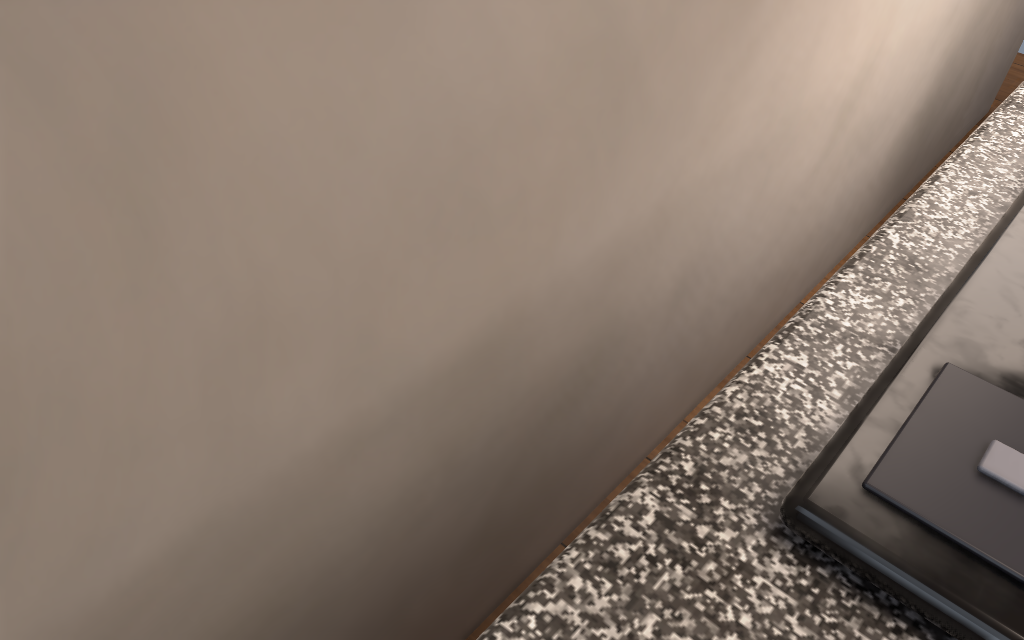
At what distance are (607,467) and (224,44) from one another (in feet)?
3.77

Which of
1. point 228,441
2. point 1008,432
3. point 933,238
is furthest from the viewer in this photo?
point 933,238

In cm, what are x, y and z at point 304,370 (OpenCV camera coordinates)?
(-17.6, 4.3, 68.7)

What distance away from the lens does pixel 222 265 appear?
563 mm

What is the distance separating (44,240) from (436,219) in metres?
0.34

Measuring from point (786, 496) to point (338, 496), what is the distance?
49.9 cm

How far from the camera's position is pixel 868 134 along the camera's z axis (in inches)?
69.93

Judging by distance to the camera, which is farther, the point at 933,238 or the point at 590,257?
the point at 590,257

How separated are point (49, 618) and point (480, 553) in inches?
27.07

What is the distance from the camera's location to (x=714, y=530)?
0.47m

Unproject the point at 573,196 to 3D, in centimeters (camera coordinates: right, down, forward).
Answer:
(6.8, -13.7, 89.8)

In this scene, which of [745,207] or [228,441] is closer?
[228,441]

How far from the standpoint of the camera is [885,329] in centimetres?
61.1

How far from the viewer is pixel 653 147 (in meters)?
0.99

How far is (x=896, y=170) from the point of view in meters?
2.20

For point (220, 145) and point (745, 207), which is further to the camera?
point (745, 207)

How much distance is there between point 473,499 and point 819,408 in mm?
631

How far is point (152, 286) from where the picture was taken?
52.7 cm

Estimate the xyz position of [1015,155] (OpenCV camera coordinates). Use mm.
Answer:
(517, -169, 831)

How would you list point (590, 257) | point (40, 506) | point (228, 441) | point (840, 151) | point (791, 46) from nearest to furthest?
1. point (40, 506)
2. point (228, 441)
3. point (590, 257)
4. point (791, 46)
5. point (840, 151)

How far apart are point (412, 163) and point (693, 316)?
0.89m

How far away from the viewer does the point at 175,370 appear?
0.58 metres

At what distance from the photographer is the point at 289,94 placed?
1.761 ft
